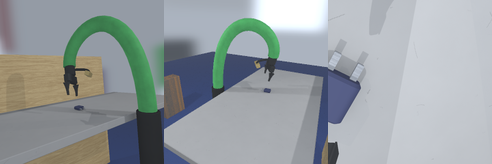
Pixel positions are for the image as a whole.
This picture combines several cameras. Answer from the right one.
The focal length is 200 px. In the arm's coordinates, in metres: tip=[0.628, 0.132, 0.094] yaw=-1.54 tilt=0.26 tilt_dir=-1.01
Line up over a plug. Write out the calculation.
Plug: at (330, 91)
Where the gripper would land: (388, 92)
Offset right in the picture: about -0.054 m
Offset up in the picture: about 0.013 m
Picture right, in the arm's axes = (cos(yaw), sin(yaw)) = (cos(-1.54), sin(-1.54)) = (0.031, -1.000)
Picture up, in the arm's axes = (-sin(yaw), cos(yaw)) = (1.000, 0.031)
Move = offset right * picture right + offset up * picture up = -0.054 * (0.031, -1.000) + 0.013 * (1.000, 0.031) = (0.011, 0.054) m
New position = tip + move = (0.628, 0.132) + (0.011, 0.054) = (0.639, 0.186) m
Distance to move = sqrt(0.011^2 + 0.054^2) = 0.055 m
Lined up before the move (within 0.02 m)? 0.055 >= 0.02, so no
